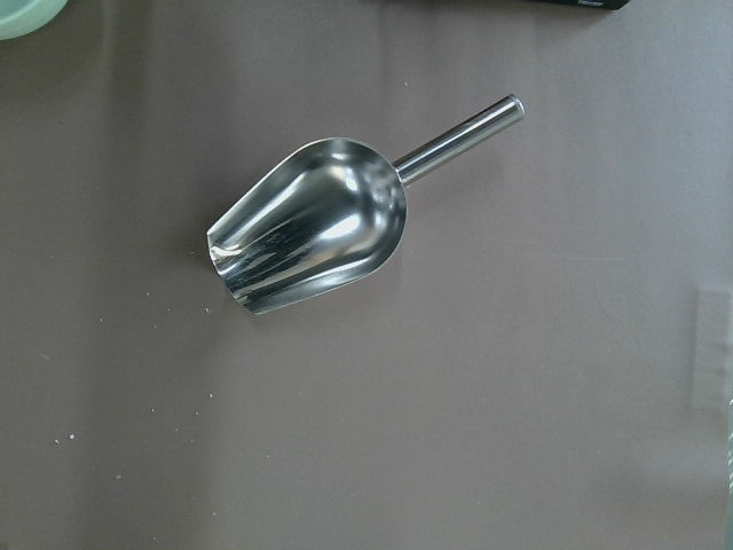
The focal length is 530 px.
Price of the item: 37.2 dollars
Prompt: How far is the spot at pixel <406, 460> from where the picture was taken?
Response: about 15.8 inches

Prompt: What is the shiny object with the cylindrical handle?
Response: A metal scoop.

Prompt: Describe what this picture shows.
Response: A shiny metal scoop lies on a plain brownish surface scattered with a few small crumbs, with parts of other objects showing at the edges.

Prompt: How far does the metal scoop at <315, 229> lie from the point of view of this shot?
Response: about 14.4 inches

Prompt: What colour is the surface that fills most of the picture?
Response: The surface is a greyish brown.

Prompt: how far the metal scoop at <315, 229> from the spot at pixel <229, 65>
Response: about 5.5 inches

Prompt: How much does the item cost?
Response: The item costs 37.2 dollars.

